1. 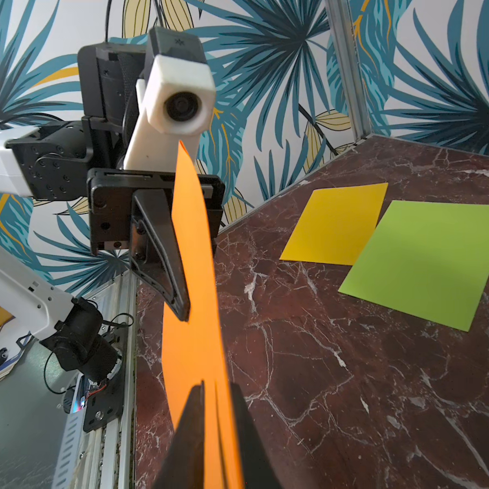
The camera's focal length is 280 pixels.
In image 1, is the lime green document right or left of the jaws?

right

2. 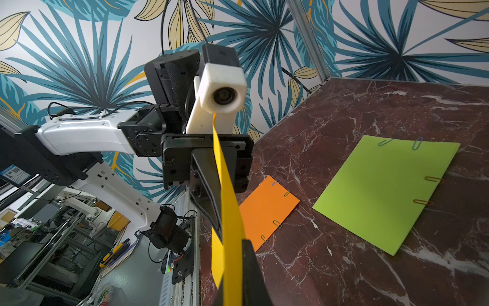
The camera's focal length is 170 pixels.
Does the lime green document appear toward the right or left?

right

